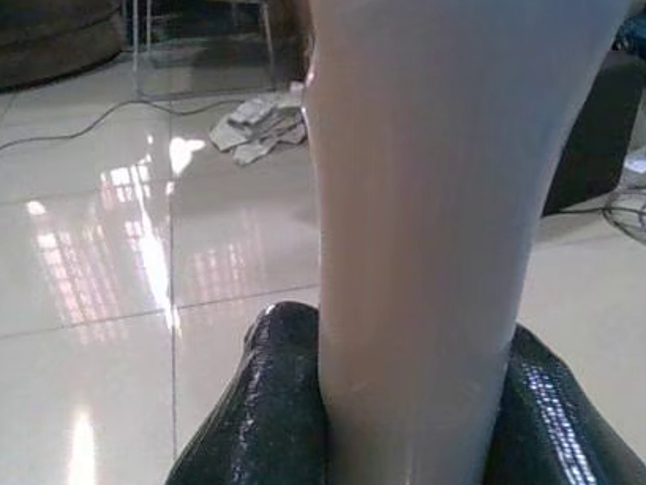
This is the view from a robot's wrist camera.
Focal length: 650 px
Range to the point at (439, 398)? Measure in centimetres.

It's about 6.3 centimetres away.

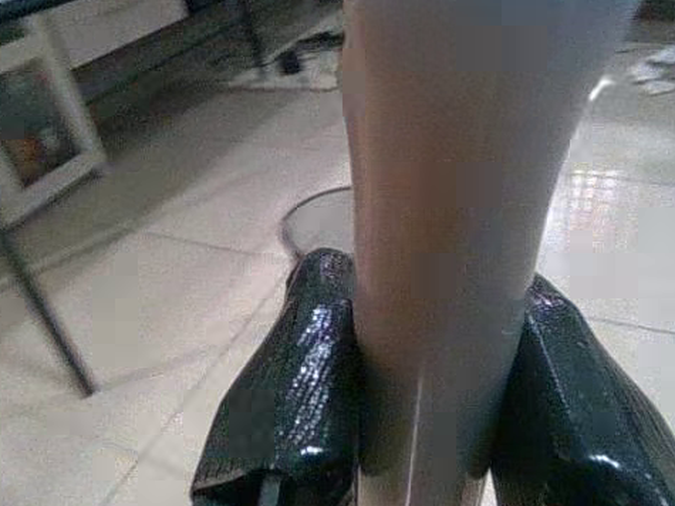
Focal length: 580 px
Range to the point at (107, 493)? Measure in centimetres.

It's about 92.8 centimetres away.

